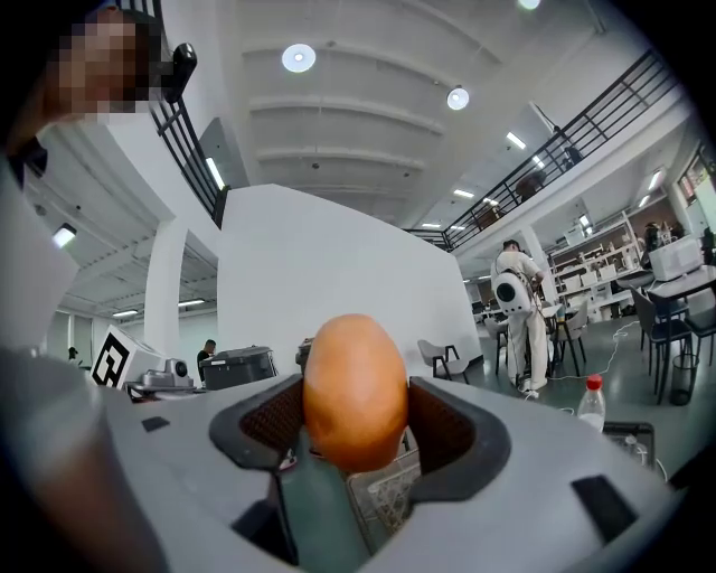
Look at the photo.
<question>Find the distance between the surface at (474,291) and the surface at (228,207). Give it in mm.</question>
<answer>approx. 10480 millimeters</answer>
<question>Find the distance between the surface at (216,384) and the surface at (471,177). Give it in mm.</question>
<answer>approx. 8464 millimeters</answer>
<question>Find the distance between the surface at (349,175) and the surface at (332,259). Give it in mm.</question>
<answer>approx. 4308 millimeters</answer>
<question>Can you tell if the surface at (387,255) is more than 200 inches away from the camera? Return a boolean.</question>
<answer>false</answer>
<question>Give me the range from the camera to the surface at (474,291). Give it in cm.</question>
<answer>approx. 822.6 centimeters</answer>
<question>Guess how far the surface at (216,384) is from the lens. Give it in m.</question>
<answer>approx. 0.929 meters</answer>
